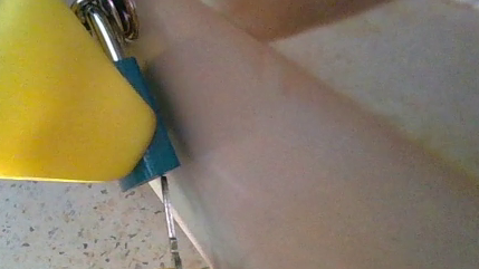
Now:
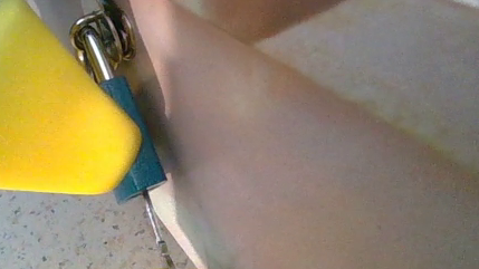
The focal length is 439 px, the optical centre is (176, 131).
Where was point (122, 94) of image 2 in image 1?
moved
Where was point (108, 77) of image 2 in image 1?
moved
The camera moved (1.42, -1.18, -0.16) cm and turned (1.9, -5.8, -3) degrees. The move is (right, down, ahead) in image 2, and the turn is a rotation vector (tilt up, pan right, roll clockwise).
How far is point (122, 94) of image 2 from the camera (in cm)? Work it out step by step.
In image 1: it moved, so can't triangulate
Estimated depth ~ 10.2 cm
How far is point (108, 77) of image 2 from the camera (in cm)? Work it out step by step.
In image 1: it moved, so can't triangulate
Estimated depth ~ 10.3 cm
